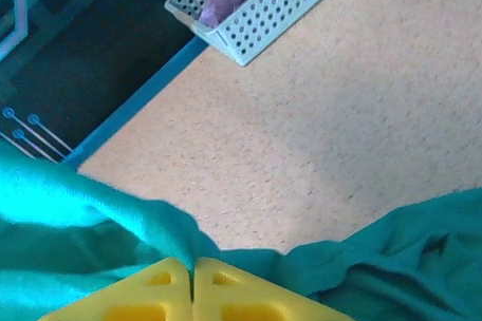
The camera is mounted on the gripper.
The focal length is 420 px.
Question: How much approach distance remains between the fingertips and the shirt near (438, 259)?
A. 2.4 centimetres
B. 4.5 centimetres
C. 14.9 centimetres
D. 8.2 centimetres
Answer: C

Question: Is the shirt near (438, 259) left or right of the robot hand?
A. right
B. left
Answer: A

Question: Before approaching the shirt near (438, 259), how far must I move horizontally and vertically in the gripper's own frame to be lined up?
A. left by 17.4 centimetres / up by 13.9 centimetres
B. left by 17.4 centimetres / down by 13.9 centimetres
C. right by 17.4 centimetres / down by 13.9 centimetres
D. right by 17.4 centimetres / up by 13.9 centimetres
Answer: C

